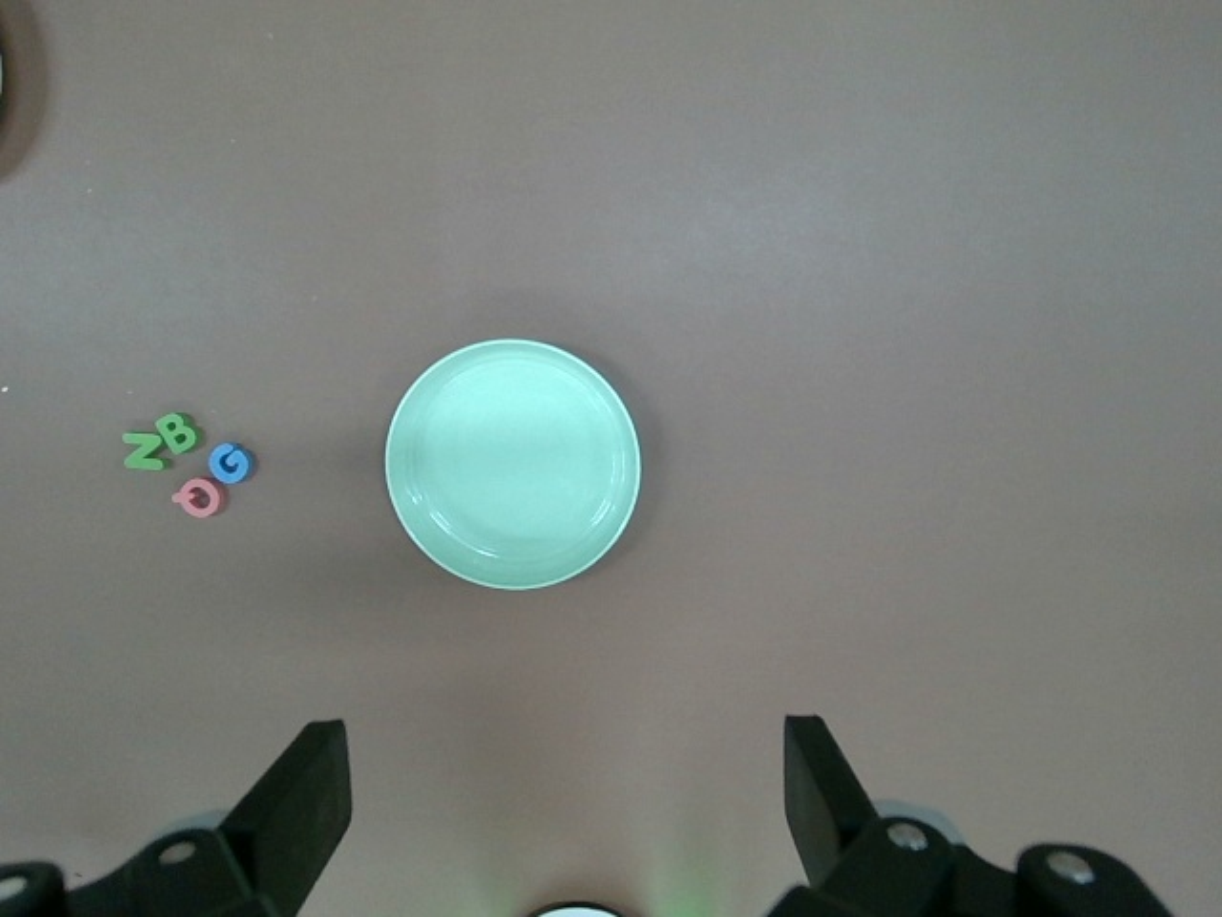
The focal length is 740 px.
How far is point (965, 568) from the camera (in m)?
0.611
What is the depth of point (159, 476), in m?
0.604
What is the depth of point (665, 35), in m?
0.540
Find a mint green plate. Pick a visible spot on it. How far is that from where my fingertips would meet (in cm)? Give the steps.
Where the fingertips would meet: at (566, 730), depth ≈ 16.4 cm
Mint green plate: at (510, 444), depth ≈ 59.4 cm
Forward = object depth - fingertip depth = 59.4 - 16.4 = 43.0 cm
Right of the fingertips ≈ -7.3 cm
Down from the fingertips ≈ -7.4 cm
Distance = sqrt(forward^2 + right^2 + down^2) = sqrt(43.0^2 + (-7.3)^2 + (-7.4)^2) = 44.2 cm
